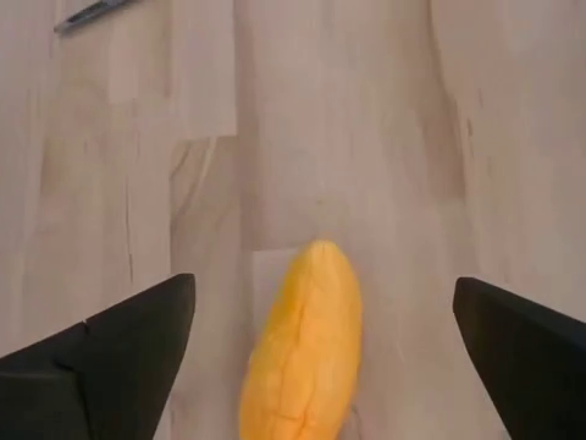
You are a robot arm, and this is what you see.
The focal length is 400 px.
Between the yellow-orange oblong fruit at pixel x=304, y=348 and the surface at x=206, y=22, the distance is 24 centimeters.
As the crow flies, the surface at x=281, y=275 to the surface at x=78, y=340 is 18 centimeters.
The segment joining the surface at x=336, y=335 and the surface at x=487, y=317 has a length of 10 centimeters.
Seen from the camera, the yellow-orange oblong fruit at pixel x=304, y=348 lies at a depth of 18 centimeters.
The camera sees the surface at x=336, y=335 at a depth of 18 centimeters.
